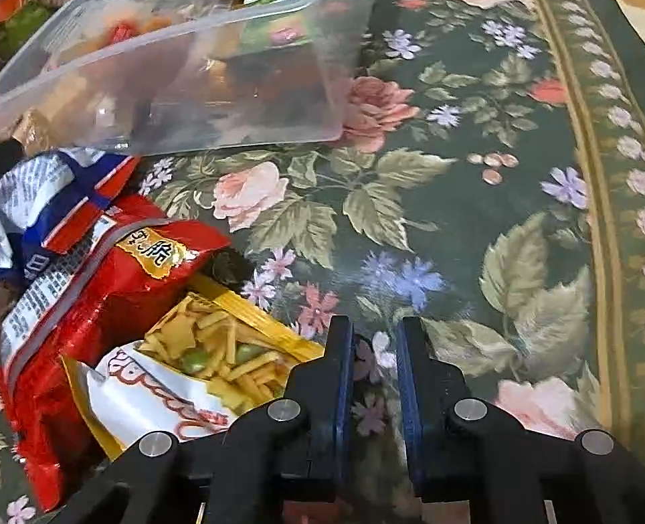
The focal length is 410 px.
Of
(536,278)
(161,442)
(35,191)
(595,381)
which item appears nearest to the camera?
(161,442)

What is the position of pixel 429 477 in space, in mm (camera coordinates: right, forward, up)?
(18, 64, -38)

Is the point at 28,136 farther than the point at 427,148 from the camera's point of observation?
Yes

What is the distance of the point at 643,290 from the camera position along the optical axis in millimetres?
104

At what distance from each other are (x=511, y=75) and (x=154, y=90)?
0.168m

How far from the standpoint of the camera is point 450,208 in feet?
0.462

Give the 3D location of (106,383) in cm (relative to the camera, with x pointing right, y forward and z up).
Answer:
(-6.2, 10.3, -3.5)

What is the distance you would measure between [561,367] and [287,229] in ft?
0.346

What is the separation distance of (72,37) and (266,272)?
17.4cm

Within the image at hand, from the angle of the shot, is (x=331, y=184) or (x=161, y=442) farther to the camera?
(x=331, y=184)

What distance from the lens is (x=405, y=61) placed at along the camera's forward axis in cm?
19.8

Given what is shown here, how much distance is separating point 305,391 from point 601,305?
94 millimetres

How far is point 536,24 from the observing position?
7.28 inches

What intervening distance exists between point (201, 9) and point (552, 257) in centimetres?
31.3

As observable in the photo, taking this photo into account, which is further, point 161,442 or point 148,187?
point 148,187

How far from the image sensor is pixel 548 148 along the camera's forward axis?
141 mm

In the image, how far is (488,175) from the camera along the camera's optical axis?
0.467 ft

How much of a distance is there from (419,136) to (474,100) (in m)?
0.033

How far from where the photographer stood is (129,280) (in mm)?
125

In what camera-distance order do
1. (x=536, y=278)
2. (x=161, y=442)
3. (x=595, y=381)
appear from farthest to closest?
(x=536, y=278) > (x=595, y=381) > (x=161, y=442)

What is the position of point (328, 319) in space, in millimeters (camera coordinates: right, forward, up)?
(2, 135, -19)

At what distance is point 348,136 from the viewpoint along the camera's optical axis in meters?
0.174

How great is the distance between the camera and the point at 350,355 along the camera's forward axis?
0.103m
